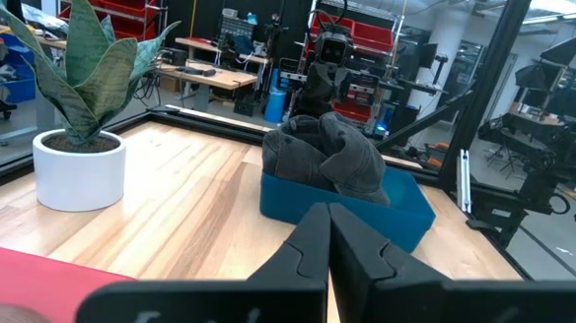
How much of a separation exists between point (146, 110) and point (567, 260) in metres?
3.254

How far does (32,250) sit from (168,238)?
128 millimetres

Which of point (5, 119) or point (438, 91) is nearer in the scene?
point (5, 119)

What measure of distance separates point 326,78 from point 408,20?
187.70 inches

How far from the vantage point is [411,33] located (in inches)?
179.73

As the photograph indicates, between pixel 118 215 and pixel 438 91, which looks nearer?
pixel 118 215

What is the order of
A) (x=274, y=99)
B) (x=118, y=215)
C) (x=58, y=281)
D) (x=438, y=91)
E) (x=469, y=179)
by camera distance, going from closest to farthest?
1. (x=58, y=281)
2. (x=118, y=215)
3. (x=469, y=179)
4. (x=438, y=91)
5. (x=274, y=99)

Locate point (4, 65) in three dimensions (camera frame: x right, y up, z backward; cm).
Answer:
(-266.4, 90.5, -308.4)

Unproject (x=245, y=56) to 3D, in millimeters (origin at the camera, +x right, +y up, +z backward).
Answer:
(-597, 1471, -4501)

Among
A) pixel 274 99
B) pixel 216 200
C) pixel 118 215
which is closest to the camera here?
pixel 118 215

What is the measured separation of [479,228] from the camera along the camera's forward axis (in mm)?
596

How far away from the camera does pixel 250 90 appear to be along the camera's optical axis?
2.535 meters

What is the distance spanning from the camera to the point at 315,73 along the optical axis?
546mm

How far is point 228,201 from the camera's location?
1.641 feet

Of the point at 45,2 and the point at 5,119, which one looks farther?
the point at 45,2

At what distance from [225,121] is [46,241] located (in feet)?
1.800

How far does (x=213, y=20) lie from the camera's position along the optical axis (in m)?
4.831

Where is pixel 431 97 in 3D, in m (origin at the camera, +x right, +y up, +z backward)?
(1.882, 0.834, -4.110)

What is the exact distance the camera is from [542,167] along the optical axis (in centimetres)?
75.7

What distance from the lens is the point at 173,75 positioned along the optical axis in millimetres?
1945

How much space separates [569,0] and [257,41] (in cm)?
443.8

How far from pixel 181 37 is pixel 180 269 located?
16.772ft

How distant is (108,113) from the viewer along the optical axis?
0.395 metres
